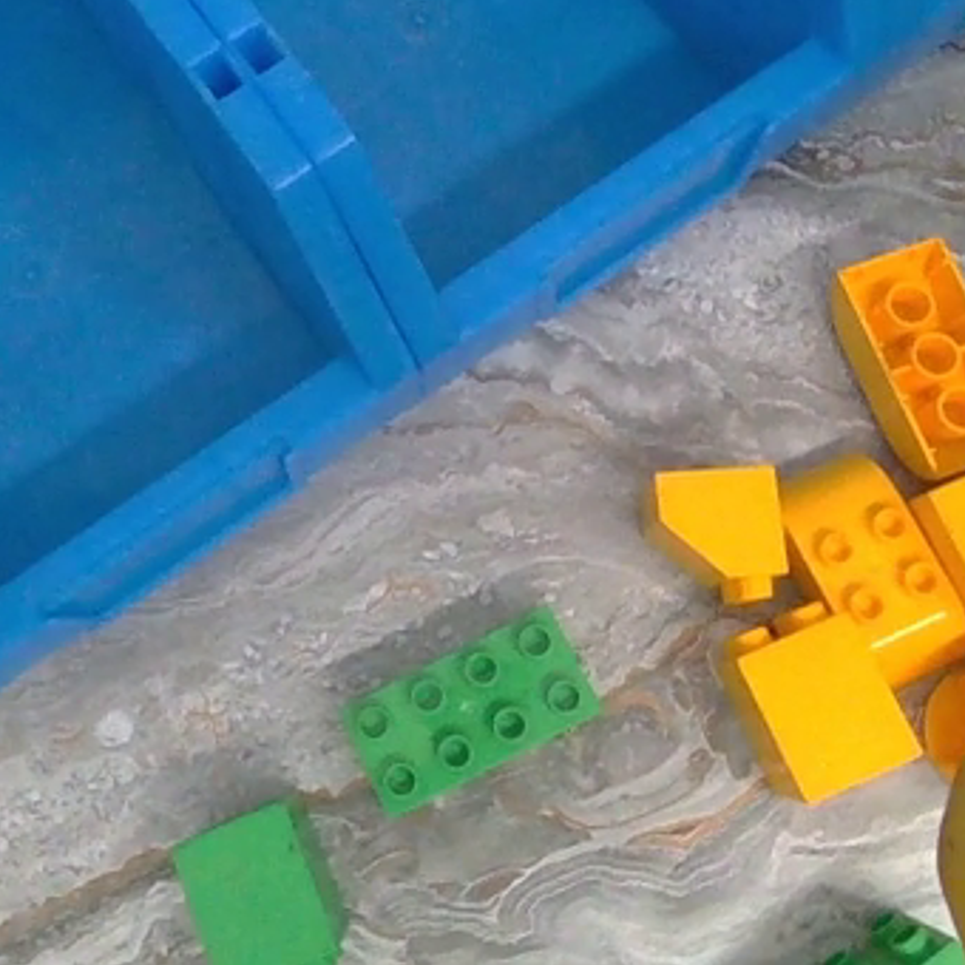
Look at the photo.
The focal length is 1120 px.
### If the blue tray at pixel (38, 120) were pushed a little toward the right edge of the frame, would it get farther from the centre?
no

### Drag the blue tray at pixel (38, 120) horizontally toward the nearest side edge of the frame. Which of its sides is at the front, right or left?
left

